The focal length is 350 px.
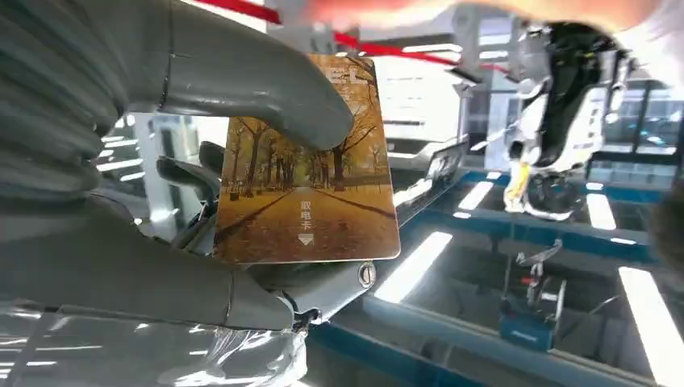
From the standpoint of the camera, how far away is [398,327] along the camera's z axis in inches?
96.87

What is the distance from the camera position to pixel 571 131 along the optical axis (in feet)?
4.985

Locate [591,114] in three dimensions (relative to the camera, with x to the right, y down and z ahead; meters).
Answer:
(1.113, -0.363, 1.544)

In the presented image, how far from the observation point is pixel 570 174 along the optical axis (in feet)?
5.571

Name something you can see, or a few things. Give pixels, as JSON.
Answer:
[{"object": "card", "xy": [310, 165]}]

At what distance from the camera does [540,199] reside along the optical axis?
5.796ft

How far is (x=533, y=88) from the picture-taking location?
1.460 metres

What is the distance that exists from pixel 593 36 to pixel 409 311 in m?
1.837

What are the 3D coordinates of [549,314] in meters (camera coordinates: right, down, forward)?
(1.056, 0.603, 1.764)

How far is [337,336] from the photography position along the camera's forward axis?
7.638 ft

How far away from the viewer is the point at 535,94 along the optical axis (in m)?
1.458

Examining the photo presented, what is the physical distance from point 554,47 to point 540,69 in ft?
0.471

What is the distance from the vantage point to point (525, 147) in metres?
1.513

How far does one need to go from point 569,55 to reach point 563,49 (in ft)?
0.148

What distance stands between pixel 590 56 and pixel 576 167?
19.71 inches
